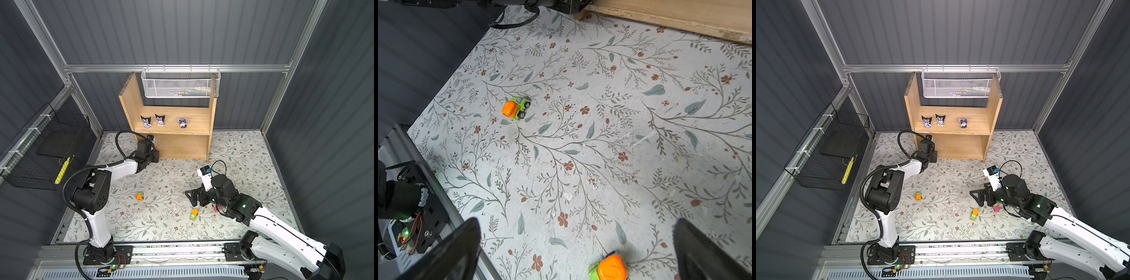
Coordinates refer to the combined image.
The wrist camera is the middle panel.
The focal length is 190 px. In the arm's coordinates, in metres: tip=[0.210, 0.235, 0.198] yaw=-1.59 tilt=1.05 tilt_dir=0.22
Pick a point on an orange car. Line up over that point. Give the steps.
Orange car: pixel (606, 275)
Where the gripper would land: (629, 234)
Offset right in the picture ≈ -0.024 m
Offset up in the picture ≈ -0.036 m
Picture right, in the arm's axes = (cos(yaw), sin(yaw)) = (cos(-1.59), sin(-1.59)) = (-0.019, -1.000)
Picture up, in the arm's axes = (-sin(yaw), cos(yaw)) = (1.000, -0.019)
Move = offset right × picture right + offset up × picture up = -0.024 × (-0.019, -1.000) + (-0.036) × (1.000, -0.019) = (-0.036, 0.025) m
Goal = tip + move = (0.210, 0.235) + (-0.036, 0.025) = (0.174, 0.260) m
Length of the move = √((-0.036)² + 0.025²) = 0.044 m
Lined up already (within 0.02 m)? 0.044 ≥ 0.02, so no
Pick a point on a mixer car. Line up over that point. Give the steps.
Mixer car: pixel (517, 108)
Where the gripper would land: (629, 234)
Offset right in the picture ≈ -0.186 m
Offset up in the picture ≈ 0.205 m
Picture right, in the arm's axes = (cos(yaw), sin(yaw)) = (cos(-1.59), sin(-1.59)) = (-0.019, -1.000)
Picture up, in the arm's axes = (-sin(yaw), cos(yaw)) = (1.000, -0.019)
Move = offset right × picture right + offset up × picture up = -0.186 × (-0.019, -1.000) + 0.205 × (1.000, -0.019) = (0.209, 0.182) m
Goal = tip + move = (0.210, 0.235) + (0.209, 0.182) = (0.419, 0.417) m
Length of the move = √(0.209² + 0.182²) = 0.277 m
Lined up already (within 0.02 m)? 0.277 ≥ 0.02, so no
